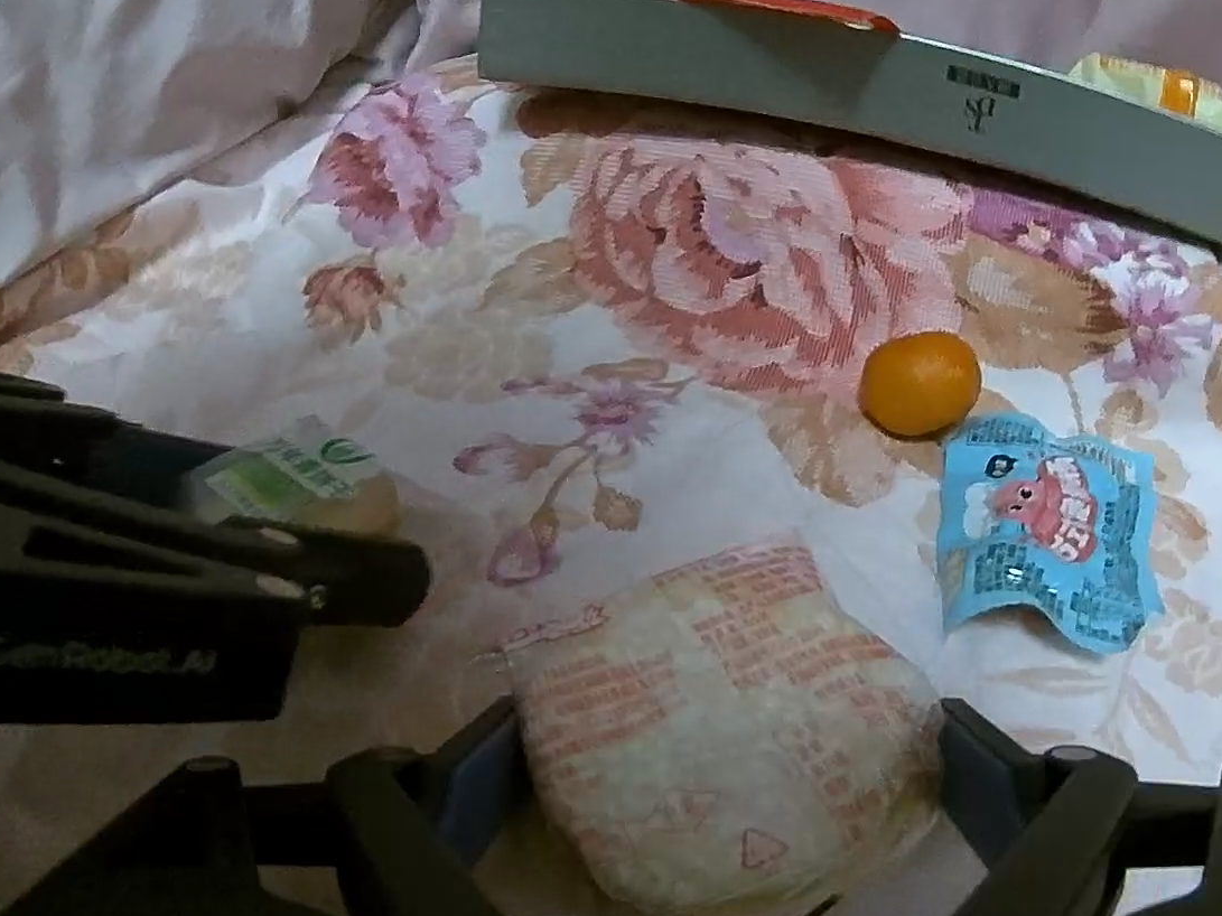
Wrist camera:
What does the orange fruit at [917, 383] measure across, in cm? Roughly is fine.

roughly 4 centimeters

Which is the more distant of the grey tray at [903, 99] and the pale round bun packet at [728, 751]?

The grey tray is deeper.

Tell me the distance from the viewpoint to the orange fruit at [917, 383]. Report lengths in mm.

237 millimeters from the camera.

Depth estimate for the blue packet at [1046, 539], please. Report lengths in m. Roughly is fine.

Close to 0.20 meters.

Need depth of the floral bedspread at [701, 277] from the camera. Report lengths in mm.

I'd say 284 millimeters.

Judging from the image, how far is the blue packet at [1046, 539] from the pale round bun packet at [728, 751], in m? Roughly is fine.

Approximately 0.12 meters.

